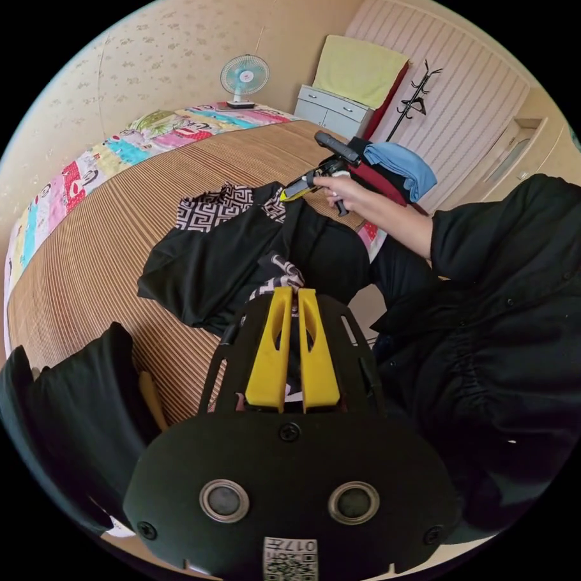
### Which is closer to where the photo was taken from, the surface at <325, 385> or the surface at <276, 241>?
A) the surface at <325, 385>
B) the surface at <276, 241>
A)

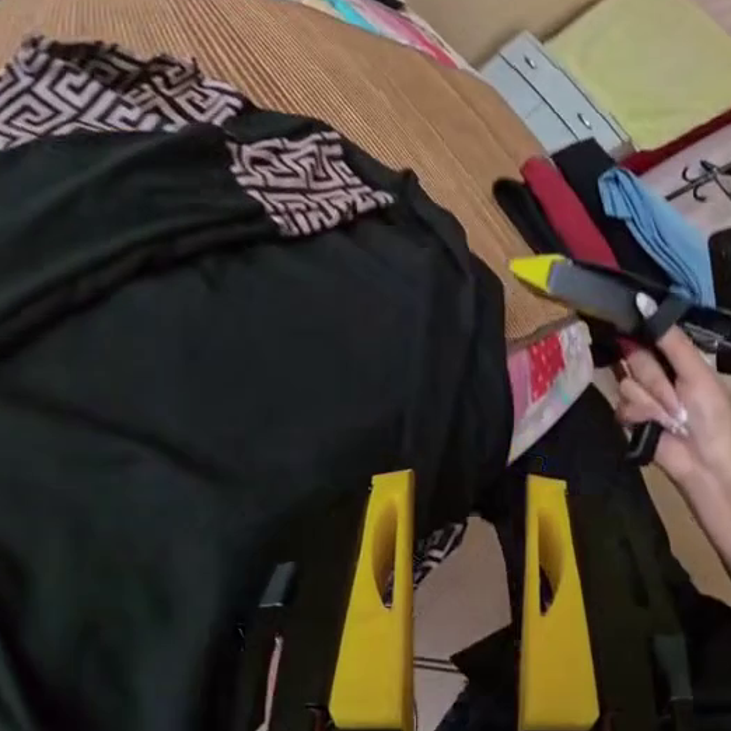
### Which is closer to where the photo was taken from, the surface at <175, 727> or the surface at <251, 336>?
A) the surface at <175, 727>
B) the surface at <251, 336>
A)

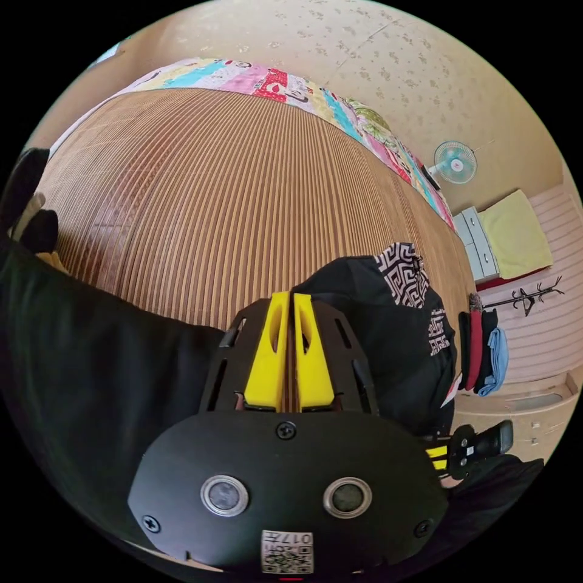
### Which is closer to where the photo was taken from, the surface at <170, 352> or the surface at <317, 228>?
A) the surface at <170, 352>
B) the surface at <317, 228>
A)

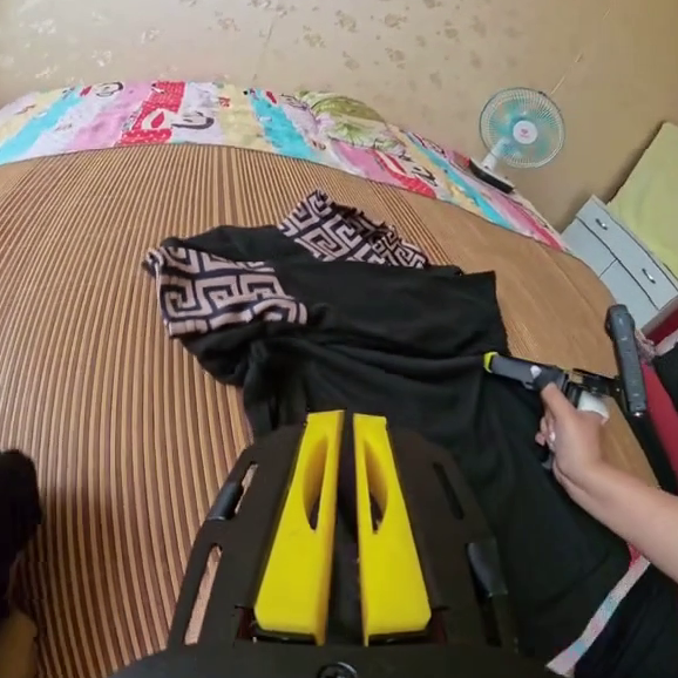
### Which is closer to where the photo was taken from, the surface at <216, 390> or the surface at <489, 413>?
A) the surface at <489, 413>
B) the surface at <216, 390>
B)

